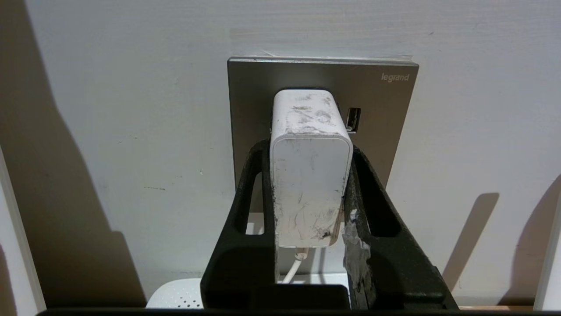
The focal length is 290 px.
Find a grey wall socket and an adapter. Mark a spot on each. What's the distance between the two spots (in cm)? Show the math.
Grey wall socket: at (321, 83), depth: about 13.3 cm
Adapter: at (310, 176), depth: about 10.7 cm
Difference in the image plane: about 4.2 cm
Depth difference = 13.3 - 10.7 = 2.6 cm
Straight-line distance = sqrt(difference in the image plane^2 + depth difference^2) = sqrt(4.2^2 + 2.6^2) = 4.9 cm
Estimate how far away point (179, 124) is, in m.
0.150
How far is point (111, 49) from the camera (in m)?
0.131
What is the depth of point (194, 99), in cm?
14.3
